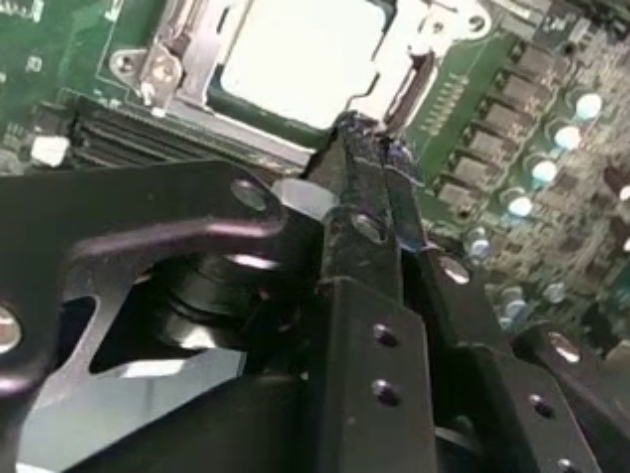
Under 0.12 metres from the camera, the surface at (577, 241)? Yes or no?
no
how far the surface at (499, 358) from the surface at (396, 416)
0.025 metres
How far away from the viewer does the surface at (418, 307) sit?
0.118 metres
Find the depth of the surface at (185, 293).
0.107 metres
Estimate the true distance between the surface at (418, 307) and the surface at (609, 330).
0.198 metres
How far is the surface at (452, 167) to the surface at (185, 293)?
0.172 metres
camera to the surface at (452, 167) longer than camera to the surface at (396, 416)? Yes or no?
yes
